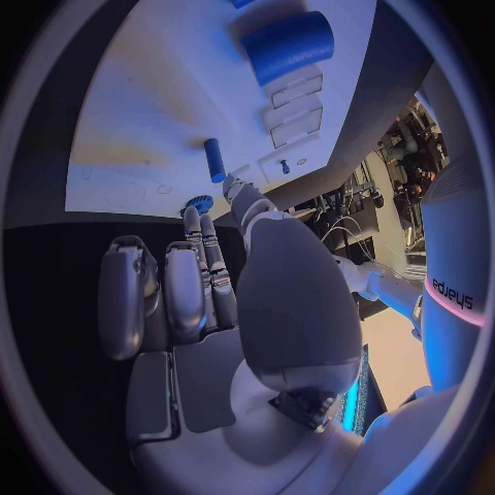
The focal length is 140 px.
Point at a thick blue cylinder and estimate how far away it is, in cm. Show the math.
Position in the image: (217, 172)
Edge pixels: (210, 140), (219, 182)
Size in the image = √((219 − 210)² + (182 − 140)²) = 43 px
Real size ≈ 4.3 cm
Depth = focal length × real size / size in the image = 140 × 4.3 / 43 = 14.0 cm
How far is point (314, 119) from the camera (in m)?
0.126
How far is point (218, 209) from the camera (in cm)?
37.9
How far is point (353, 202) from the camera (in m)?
1.270
